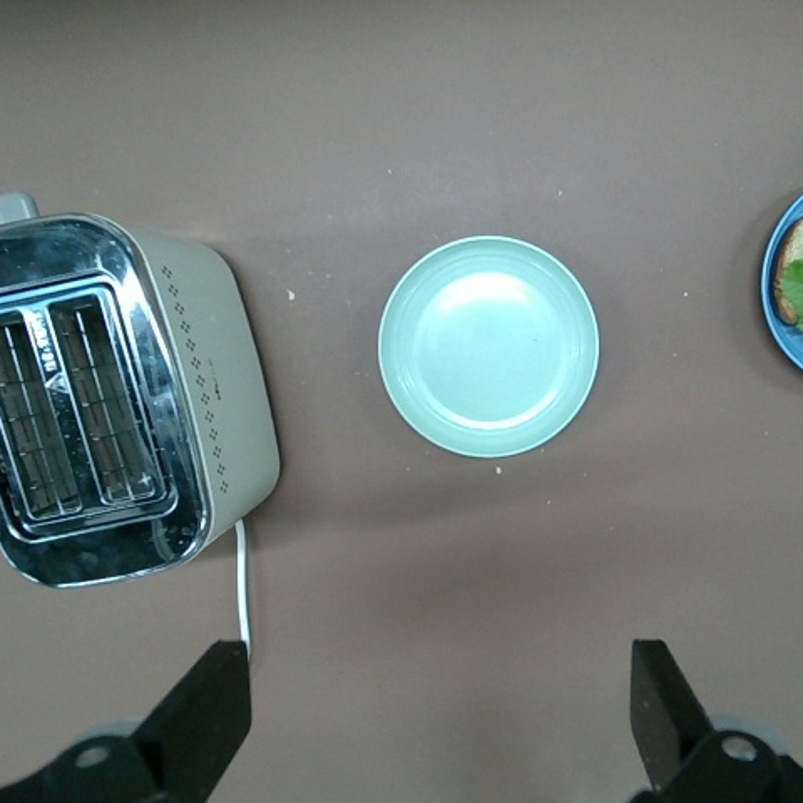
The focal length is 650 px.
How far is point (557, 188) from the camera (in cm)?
58.8
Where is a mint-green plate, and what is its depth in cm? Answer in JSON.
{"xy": [487, 338], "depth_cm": 59.9}
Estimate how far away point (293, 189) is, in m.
0.59
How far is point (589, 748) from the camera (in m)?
0.67
